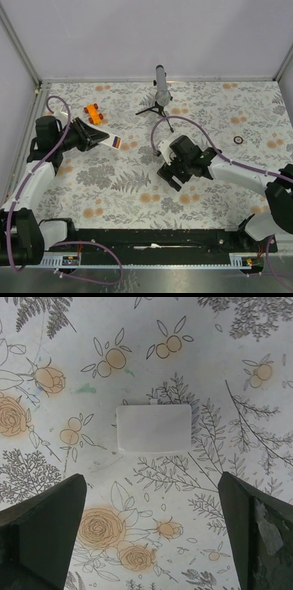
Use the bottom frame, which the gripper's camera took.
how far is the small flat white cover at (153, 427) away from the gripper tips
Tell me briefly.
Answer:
Approximately 39 mm.
